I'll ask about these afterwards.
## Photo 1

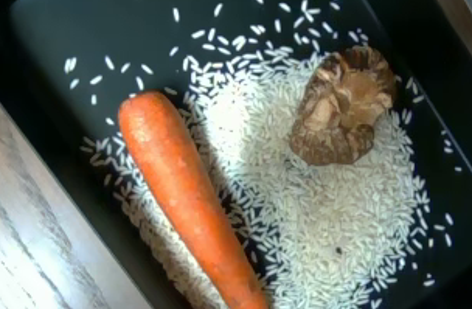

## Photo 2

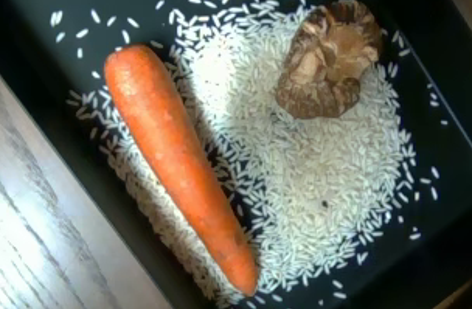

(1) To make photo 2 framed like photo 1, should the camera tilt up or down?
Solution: up
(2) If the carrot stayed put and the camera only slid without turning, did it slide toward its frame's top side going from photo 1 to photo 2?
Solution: no
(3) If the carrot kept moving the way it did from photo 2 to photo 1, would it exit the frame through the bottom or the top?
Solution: the bottom
